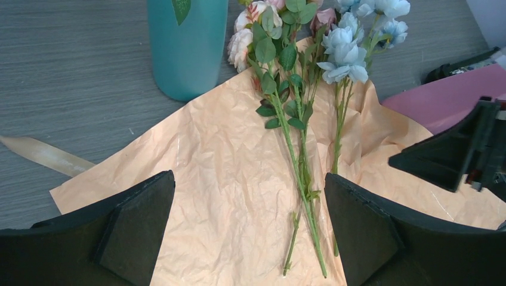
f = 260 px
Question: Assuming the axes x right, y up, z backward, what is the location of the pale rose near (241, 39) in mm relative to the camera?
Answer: -18, 160, -393

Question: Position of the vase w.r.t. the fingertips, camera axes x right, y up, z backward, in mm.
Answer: -65, 123, -121

